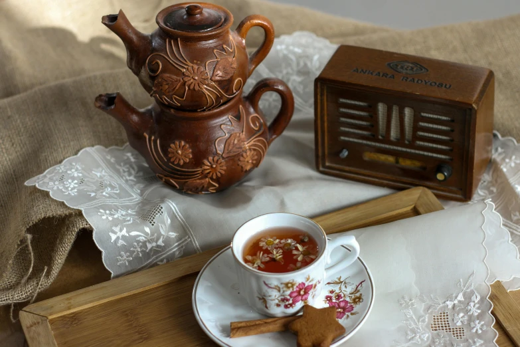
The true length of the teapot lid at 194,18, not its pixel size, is 5.7 centimetres.
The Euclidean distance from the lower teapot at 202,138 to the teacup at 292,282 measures 21.0 centimetres.
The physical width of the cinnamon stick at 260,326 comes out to 1.1 centimetres.
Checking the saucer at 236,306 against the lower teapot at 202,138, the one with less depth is the saucer.
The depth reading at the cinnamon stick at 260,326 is 72.0 centimetres.
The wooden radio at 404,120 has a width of 17.5 centimetres.
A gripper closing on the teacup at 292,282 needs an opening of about 7.8 centimetres.
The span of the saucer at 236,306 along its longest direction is 14.7 centimetres.
